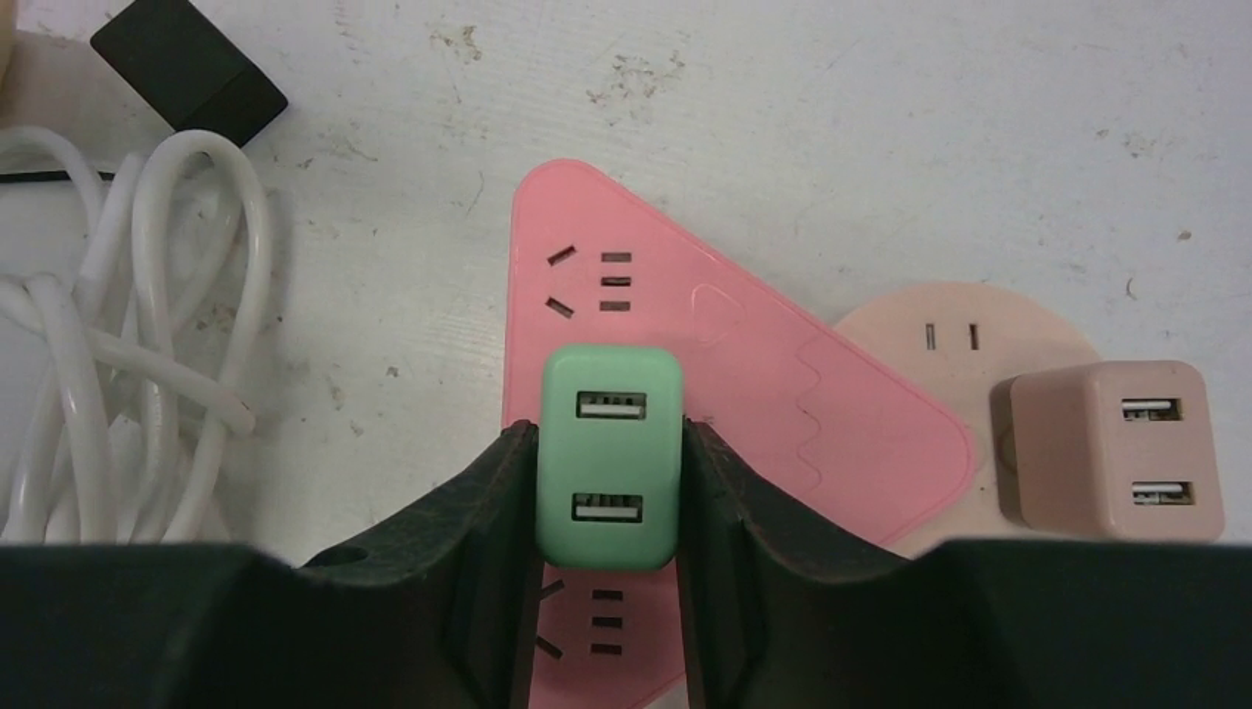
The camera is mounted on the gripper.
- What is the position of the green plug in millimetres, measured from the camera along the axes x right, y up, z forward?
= (-1, -16, 114)
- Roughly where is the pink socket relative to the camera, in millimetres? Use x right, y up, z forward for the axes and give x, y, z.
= (49, -11, 153)
